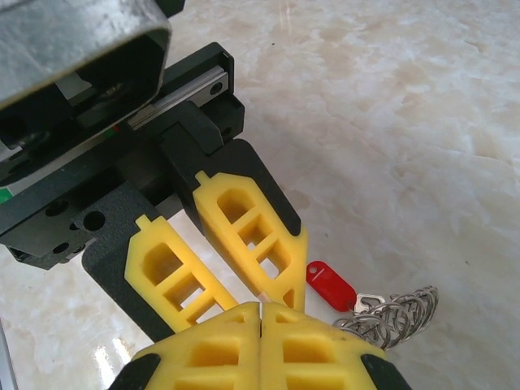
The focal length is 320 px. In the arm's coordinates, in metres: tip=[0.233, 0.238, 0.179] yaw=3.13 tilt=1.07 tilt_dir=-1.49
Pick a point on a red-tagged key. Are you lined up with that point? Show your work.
Red-tagged key: pixel (330, 283)
Where the gripper would land if lowered straight down: (299, 378)
Offset right in the picture: about 0.030 m
Offset up in the picture: about 0.064 m
Picture right, in the arm's axes = (cos(yaw), sin(yaw)) = (cos(3.13), sin(3.13)) = (-1.000, 0.012)
Picture up, in the arm's axes = (-sin(yaw), cos(yaw)) = (-0.012, -1.000)
Move = offset right * picture right + offset up * picture up = 0.030 * (-1.000, 0.012) + 0.064 * (-0.012, -1.000) = (-0.031, -0.064) m
Target = tip + move = (0.233, 0.238) + (-0.031, -0.064) = (0.202, 0.174) m
Length of the move = sqrt((-0.031)^2 + (-0.064)^2) = 0.071 m
Lined up (within 0.02 m)? 0.071 >= 0.02, so no
